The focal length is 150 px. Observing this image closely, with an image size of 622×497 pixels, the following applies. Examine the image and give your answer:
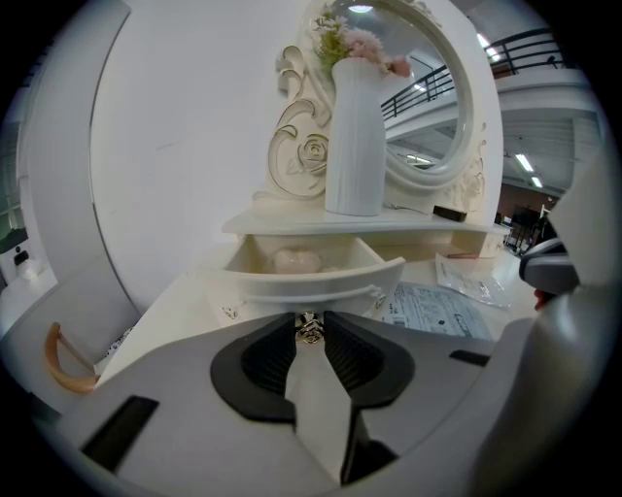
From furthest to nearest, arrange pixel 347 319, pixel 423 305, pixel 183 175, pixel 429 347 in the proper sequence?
pixel 183 175
pixel 423 305
pixel 347 319
pixel 429 347

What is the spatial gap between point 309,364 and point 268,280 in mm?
82

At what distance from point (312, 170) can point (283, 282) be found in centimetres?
21.3

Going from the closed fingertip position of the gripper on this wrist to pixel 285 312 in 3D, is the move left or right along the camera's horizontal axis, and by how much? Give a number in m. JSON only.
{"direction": "left", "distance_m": 0.026}

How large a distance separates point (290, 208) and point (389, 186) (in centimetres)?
21.3

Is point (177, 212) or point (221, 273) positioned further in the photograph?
point (177, 212)

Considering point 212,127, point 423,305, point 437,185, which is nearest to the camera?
point 423,305

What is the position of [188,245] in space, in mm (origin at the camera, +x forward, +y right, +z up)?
(286, -287, 1)

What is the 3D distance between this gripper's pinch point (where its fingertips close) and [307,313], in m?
0.01

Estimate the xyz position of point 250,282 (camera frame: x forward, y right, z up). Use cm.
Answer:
(9.7, -4.2, -2.6)

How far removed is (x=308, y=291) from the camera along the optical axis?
0.327 feet

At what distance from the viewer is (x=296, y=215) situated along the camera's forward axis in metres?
0.19

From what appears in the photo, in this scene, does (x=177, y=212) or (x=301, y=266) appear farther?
(x=177, y=212)

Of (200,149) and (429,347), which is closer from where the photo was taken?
(429,347)

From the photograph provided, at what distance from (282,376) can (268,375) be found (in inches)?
0.73

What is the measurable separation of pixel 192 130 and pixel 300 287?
1.170 feet

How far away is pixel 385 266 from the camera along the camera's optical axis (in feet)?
0.36

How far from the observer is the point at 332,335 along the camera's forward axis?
89mm

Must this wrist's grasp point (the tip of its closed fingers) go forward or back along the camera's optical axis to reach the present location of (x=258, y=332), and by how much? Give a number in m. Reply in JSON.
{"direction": "back", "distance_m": 0.038}

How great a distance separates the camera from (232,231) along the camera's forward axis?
154mm

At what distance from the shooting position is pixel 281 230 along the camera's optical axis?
15.2cm

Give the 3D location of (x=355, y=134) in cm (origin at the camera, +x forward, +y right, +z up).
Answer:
(15.6, 5.7, 14.2)

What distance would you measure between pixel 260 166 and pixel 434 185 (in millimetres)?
387

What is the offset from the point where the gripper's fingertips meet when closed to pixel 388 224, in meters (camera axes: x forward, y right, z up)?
(0.063, 0.092, 0.080)

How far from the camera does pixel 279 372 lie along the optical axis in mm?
73

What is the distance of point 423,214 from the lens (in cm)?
25.4

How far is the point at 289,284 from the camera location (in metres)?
0.10
